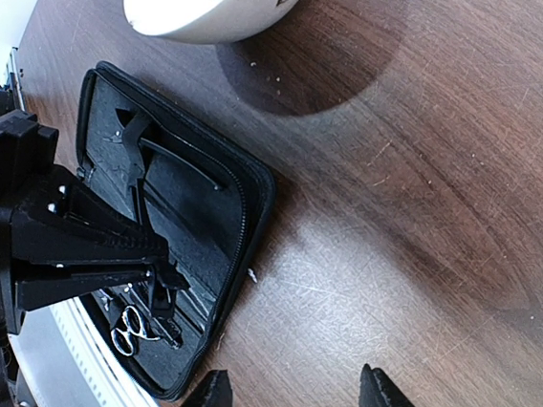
In camera coordinates, the point at (159, 327) has a depth of 21.8cm.
As the crow flies, the point at (340, 352) to the point at (141, 193) is 16.3cm.
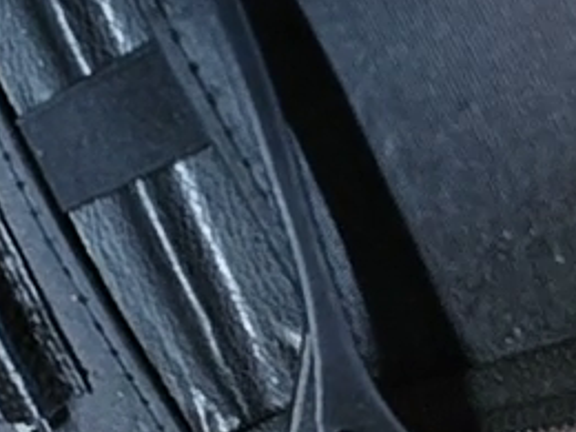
In camera coordinates, the point at (386, 25) has a depth of 10.3cm.
As the crow flies, the point at (331, 419) to the point at (302, 67) is 4.9cm.
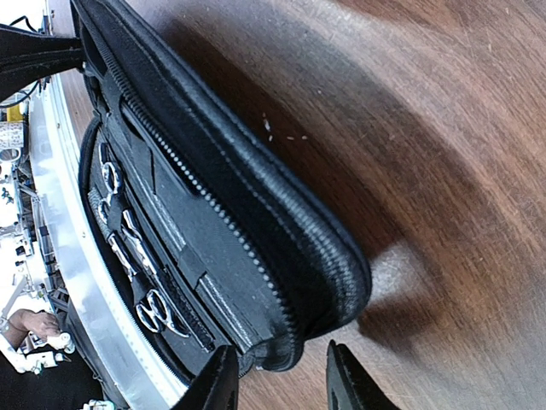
In camera coordinates, the point at (468, 128) has a depth of 6.5cm.
As the crow flies, the point at (368, 282) to the point at (138, 189) is 14.7cm.
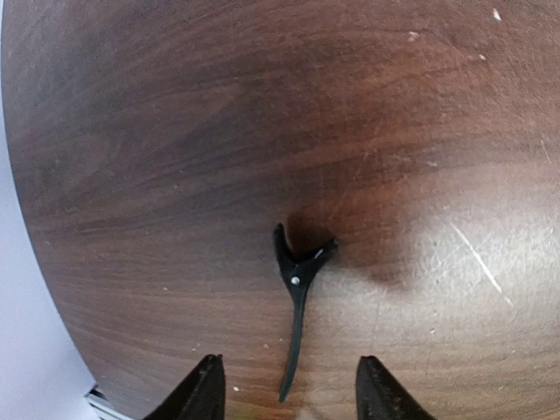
In camera coordinates, the point at (73, 11) has a depth of 12.8cm.
As the crow flies, the point at (263, 73) to the point at (73, 11) is 15.7cm.
